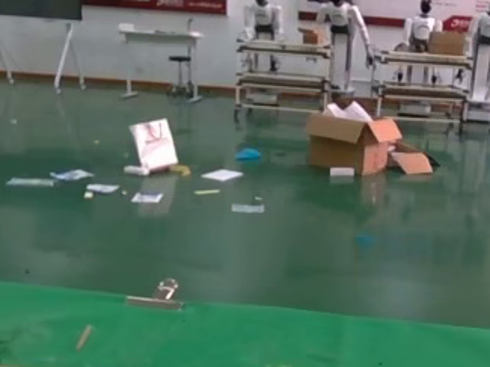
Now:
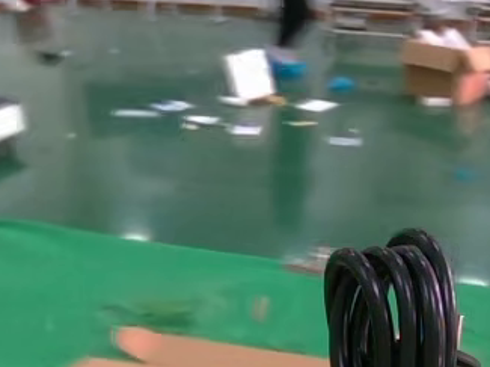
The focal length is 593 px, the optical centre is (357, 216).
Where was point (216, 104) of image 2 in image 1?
[119, 174]
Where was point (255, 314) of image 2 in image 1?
[76, 342]
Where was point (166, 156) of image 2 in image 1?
[59, 224]
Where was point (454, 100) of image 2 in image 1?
[358, 170]
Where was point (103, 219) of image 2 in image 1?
out of view
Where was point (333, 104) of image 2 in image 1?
[239, 174]
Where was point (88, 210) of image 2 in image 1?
out of view
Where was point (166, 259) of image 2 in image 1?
out of view
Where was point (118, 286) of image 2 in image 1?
out of view
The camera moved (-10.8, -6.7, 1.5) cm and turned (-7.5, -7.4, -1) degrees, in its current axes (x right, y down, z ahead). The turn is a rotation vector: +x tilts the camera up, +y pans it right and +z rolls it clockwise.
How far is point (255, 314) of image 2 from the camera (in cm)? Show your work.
Same point in image 1: (76, 342)
Lens distortion: small
With the camera's turn undone = (76, 342) rotated by (7.5, 7.4, 1) degrees = (168, 254)
Disparity in x = 168 - 255 = -87 px
Pixels from centre = 168 - 357 = -189 px
Depth = (focal length · move right - pixels from centre · move ahead) / disparity = (593 · (-10.8) - (-189) · 1.5) / (-87) = (-6404.4 - (-283.5)) / (-87) = -6120.9 / (-87) = 70.4 cm
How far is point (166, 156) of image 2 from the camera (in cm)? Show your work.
Same point in image 1: (59, 224)
Lens distortion: small
With the camera's turn undone = (59, 224) rotated by (7.5, 7.4, 1) degrees = (148, 143)
Disparity in x = 148 - 166 = -18 px
Pixels from centre = 148 - 357 = -209 px
Depth = (focal length · move right - pixels from centre · move ahead) / disparity = (593 · (-10.8) - (-209) · 1.5) / (-18) = (-6404.4 - (-313.5)) / (-18) = -6090.9 / (-18) = 338.4 cm
